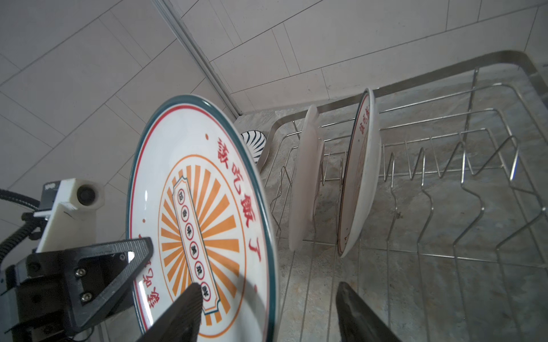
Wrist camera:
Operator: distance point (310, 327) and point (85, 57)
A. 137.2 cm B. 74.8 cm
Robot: B.
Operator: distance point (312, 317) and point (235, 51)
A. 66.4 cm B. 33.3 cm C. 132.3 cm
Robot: A.
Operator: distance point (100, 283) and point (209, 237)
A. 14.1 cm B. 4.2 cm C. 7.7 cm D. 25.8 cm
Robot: A.
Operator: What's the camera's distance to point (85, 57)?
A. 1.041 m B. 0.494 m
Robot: B.
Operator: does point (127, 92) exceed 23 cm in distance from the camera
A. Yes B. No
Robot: A.
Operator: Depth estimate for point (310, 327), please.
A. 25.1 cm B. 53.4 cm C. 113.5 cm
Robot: A.
